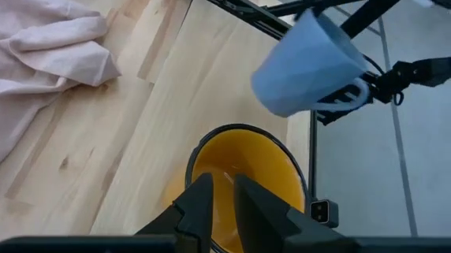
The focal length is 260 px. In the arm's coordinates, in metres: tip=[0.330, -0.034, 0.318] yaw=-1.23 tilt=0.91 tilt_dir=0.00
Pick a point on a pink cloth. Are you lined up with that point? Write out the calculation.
Pink cloth: at (24, 53)
Spot straight below the gripper: (122, 247)
Offset right in the image ≈ -0.189 m
Offset up in the image ≈ 0.265 m
Image right, in the arm's axes = (cos(yaw), sin(yaw)) = (cos(-1.23), sin(-1.23)) = (0.334, -0.942)
Image up, in the arm's axes = (-sin(yaw), cos(yaw)) = (0.942, 0.334)
Move = offset right · image right + offset up · image up = -0.189 · (0.334, -0.942) + 0.265 · (0.942, 0.334) = (0.187, 0.267) m
Target = tip + move = (0.330, -0.034) + (0.187, 0.267) = (0.517, 0.233) m
Distance to move = √(0.187² + 0.267²) = 0.326 m
Lined up (within 0.02 m)? 0.326 ≥ 0.02, so no
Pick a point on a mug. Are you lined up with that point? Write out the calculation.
Mug: at (314, 63)
Spot straight below the gripper: (122, 247)
Offset right in the image ≈ 0.126 m
Offset up in the image ≈ 0.149 m
Image right, in the arm's axes = (cos(yaw), sin(yaw)) = (cos(-1.23), sin(-1.23)) = (0.334, -0.942)
Image up, in the arm's axes = (-sin(yaw), cos(yaw)) = (0.942, 0.334)
Move = offset right · image right + offset up · image up = 0.126 · (0.334, -0.942) + 0.149 · (0.942, 0.334) = (0.182, -0.069) m
Target = tip + move = (0.330, -0.034) + (0.182, -0.069) = (0.512, -0.103) m
Distance to move = √(0.182² + (-0.069)²) = 0.195 m
Lined up (within 0.02 m)? 0.195 ≥ 0.02, so no
